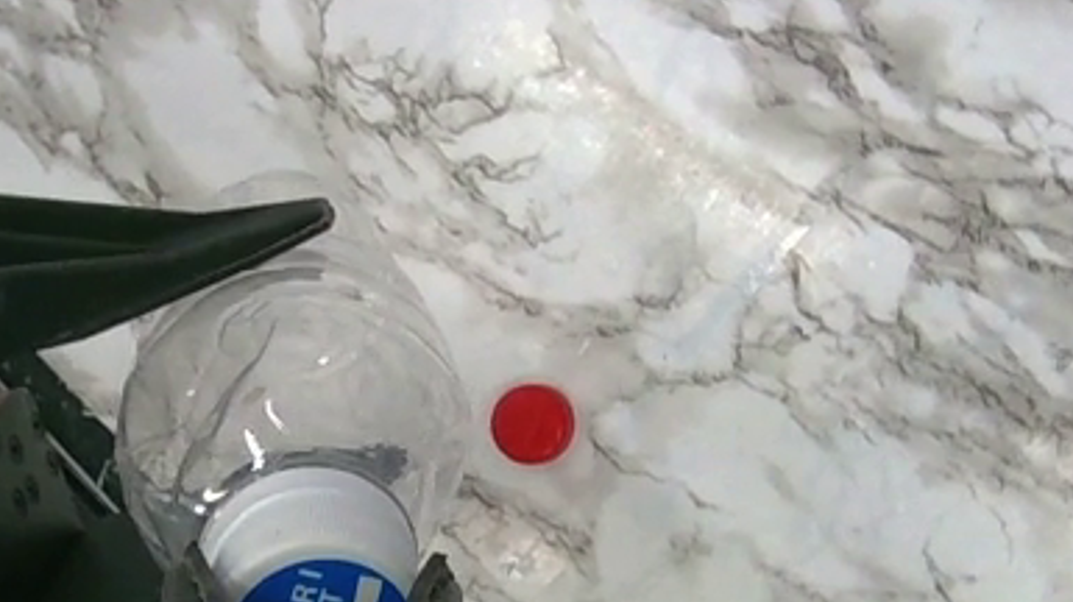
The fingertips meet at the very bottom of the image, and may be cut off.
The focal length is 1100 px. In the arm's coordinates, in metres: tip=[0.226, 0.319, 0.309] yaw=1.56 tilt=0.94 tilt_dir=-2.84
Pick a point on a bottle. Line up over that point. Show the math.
Bottle: at (296, 413)
Where the gripper would land: (336, 599)
Gap right in the picture ≈ -0.016 m
Gap up in the picture ≈ 0.026 m
Picture right, in the arm's axes = (cos(yaw), sin(yaw)) = (cos(1.56), sin(1.56)) = (0.011, 1.000)
Picture up, in the arm's axes = (-sin(yaw), cos(yaw)) = (-1.000, 0.011)
Move = gap right × picture right + gap up × picture up = -0.016 × (0.011, 1.000) + 0.026 × (-1.000, 0.011) = (-0.026, -0.016) m
Target = tip + move = (0.226, 0.319) + (-0.026, -0.016) = (0.200, 0.303) m
Distance to move = √((-0.026)² + (-0.016)²) = 0.031 m
Already lined up (within 0.02 m)? 0.031 ≥ 0.02, so no
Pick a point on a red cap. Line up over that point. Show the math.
Red cap: at (530, 419)
Where the gripper would land: (336, 599)
Gap right in the picture ≈ -0.050 m (as if seen from straight overhead; perspective puts the point's pixel right of the landing spot)
Gap up in the picture ≈ 0.033 m
Picture right, in the arm's axes = (cos(yaw), sin(yaw)) = (cos(1.56), sin(1.56)) = (0.011, 1.000)
Picture up, in the arm's axes = (-sin(yaw), cos(yaw)) = (-1.000, 0.011)
Move = gap right × picture right + gap up × picture up = -0.050 × (0.011, 1.000) + 0.033 × (-1.000, 0.011) = (-0.034, -0.050) m
Target = tip + move = (0.226, 0.319) + (-0.034, -0.050) = (0.192, 0.269) m
Distance to move = √((-0.034)² + (-0.050)²) = 0.060 m
Already lined up (within 0.02 m)? 0.060 ≥ 0.02, so no
